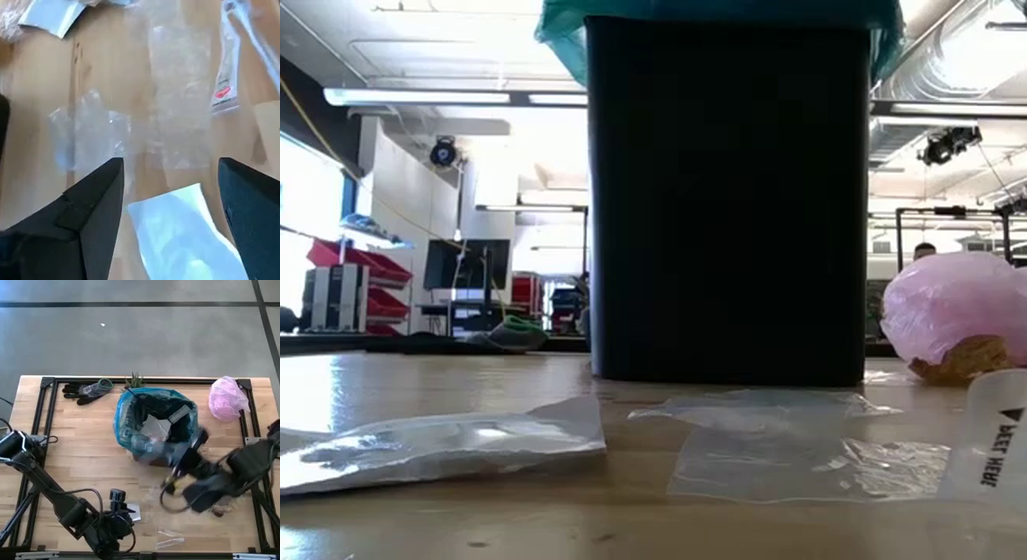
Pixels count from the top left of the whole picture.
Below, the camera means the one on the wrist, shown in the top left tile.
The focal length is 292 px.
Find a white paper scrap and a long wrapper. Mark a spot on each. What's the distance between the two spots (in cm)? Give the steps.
White paper scrap: pixel (181, 227), depth ≈ 24.0 cm
Long wrapper: pixel (231, 75), depth ≈ 27.8 cm
Gap across the image ≈ 14.2 cm
Depth gap = 27.8 − 24.0 = 3.8 cm
Total distance = √(gap across the image² + depth gap²) = √(14.2² + 3.8²) = 14.7 cm
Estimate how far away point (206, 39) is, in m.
0.301
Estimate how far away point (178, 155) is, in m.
0.265
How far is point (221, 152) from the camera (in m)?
0.254
